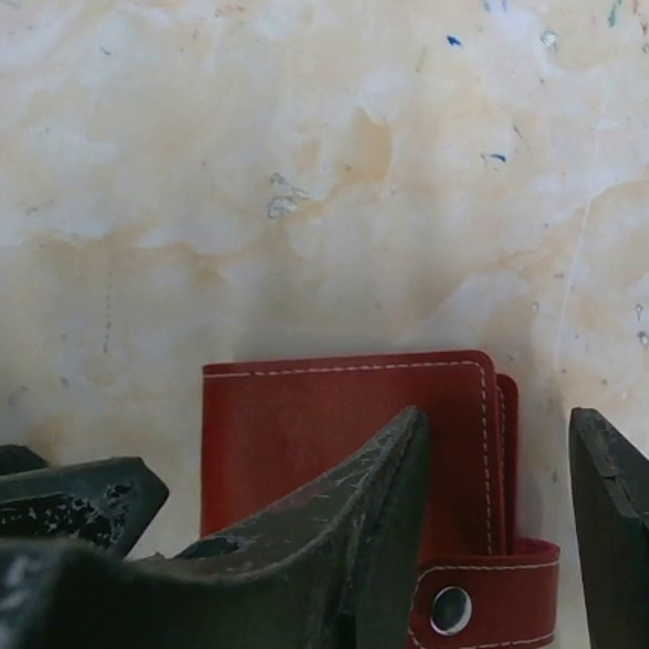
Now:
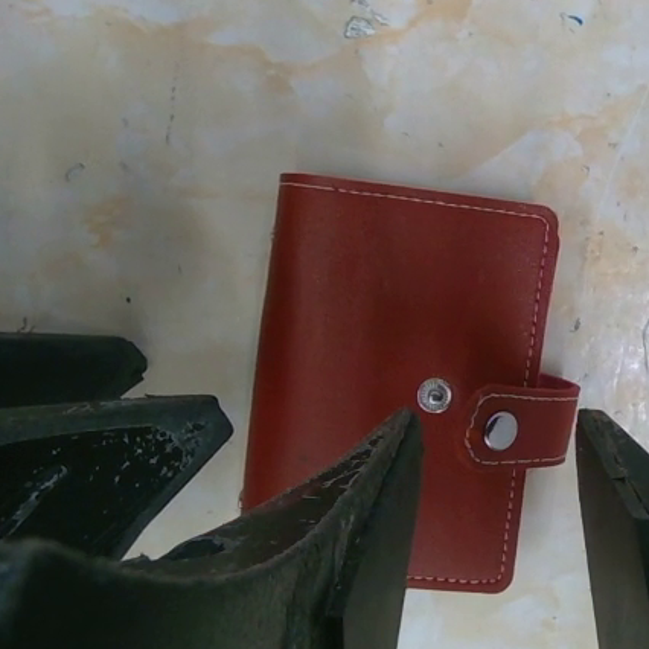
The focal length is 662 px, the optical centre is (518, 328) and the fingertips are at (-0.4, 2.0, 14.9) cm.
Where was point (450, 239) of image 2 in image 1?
[380, 404]
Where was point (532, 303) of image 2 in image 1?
[480, 457]
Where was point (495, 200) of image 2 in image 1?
[423, 353]
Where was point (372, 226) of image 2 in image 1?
[297, 405]
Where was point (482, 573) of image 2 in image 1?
out of view
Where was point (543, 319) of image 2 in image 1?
[503, 474]
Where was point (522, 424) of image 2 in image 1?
[477, 599]
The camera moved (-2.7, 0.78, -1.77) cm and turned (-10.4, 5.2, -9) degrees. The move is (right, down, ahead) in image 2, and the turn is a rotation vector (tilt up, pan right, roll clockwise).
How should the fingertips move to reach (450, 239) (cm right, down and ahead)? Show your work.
In image 1: (380, 404)
Lens distortion: small
Without the rotation = (380, 404) rotated by (10.4, -5.2, 9) degrees = (315, 256)
Shift in x = 315 - 450 = -135 px
Pixels from centre = 315 - 518 = -203 px
Depth = (focal length · move right - pixels from centre · move ahead) / shift = (662 · (-2.7) - (-203) · (-1.77)) / (-135) = (-1787.4 - 359.31) / (-135) = -2146.71 / (-135) = 15.9 cm
Right of the camera = (x - centre x) · depth / focal length = (450 - 518) · 15.9 / 662 = -1.6 cm
Down from the camera = (y - centre y) · depth / focal length = (239 - 328) · 15.9 / 662 = -2.1 cm
From the fingertips = (right, down, depth) - fingertips = (-1.6, -2.1, 15.9) - (-0.4, 2.0, 14.9) = (-1.2, -4.1, 1.0) cm
Would closing now pinch that exact spot? no
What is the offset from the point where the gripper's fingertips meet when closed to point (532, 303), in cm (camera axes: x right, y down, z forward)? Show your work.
In image 1: (480, 457)
Lens distortion: small
Without the rotation = (480, 457) rotated by (10.4, -5.2, 9) degrees = (410, 324)
Shift in x = 410 - 532 = -122 px
Pixels from centre = 410 - 518 = -108 px
Depth = (focal length · move right - pixels from centre · move ahead) / shift = (662 · (-2.7) - (-108) · (-1.77)) / (-122) = (-1787.4 - 191.16) / (-122) = -1978.56 / (-122) = 16.2 cm
Right of the camera = (x - centre x) · depth / focal length = (532 - 518) · 16.2 / 662 = 0.3 cm
Down from the camera = (y - centre y) · depth / focal length = (303 - 328) · 16.2 / 662 = -0.6 cm
From the fingertips = (right, down, depth) - fingertips = (0.3, -0.6, 16.2) - (-0.4, 2.0, 14.9) = (0.7, -2.6, 1.3) cm
Would closing now pinch that exact spot? no
